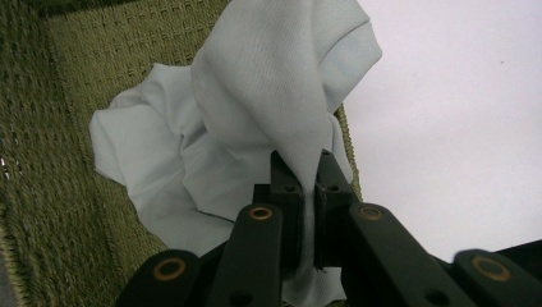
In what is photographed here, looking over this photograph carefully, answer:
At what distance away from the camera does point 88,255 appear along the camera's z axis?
26.6 cm

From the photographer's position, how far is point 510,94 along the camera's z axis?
32.1 cm

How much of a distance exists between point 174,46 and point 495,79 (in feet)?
1.192

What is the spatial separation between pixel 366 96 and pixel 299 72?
246 millimetres

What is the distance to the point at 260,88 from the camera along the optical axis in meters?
0.094

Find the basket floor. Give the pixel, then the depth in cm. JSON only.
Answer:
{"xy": [51, 192], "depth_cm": 23.9}

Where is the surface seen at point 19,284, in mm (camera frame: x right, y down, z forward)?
(-176, 92, 193)

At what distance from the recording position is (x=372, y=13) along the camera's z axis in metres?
0.306

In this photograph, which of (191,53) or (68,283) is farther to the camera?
(191,53)

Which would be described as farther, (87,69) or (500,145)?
(500,145)

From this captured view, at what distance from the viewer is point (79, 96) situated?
0.950 feet

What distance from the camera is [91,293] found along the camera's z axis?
0.849 feet

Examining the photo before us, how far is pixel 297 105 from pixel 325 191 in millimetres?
30

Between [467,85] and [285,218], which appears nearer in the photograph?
[285,218]

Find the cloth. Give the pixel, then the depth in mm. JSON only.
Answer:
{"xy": [281, 96], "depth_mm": 93}

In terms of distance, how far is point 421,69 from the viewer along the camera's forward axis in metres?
0.313

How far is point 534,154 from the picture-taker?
1.079 feet

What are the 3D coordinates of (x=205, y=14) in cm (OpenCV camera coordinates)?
(-6.9, -14.5, 28.9)

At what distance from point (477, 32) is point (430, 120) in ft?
0.368
